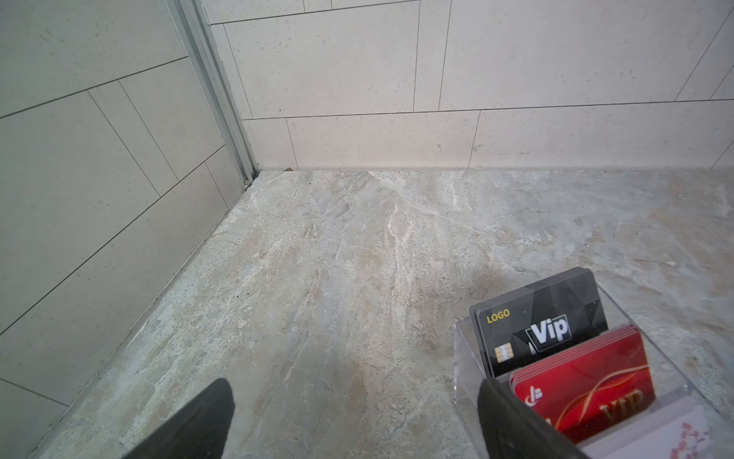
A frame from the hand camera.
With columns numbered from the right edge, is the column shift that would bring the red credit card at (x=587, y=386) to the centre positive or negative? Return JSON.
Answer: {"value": "positive"}
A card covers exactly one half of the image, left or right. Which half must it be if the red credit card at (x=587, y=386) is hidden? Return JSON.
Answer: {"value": "right"}
